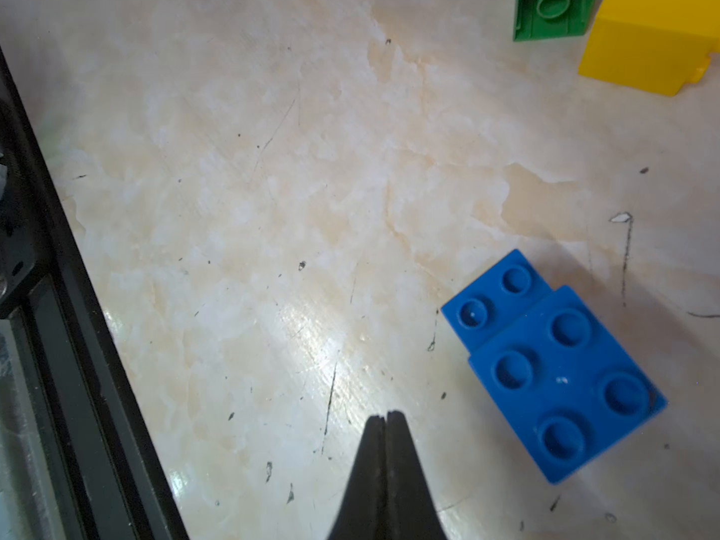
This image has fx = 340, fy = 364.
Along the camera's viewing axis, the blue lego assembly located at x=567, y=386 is 8cm out.
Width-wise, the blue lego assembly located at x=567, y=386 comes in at 3cm.
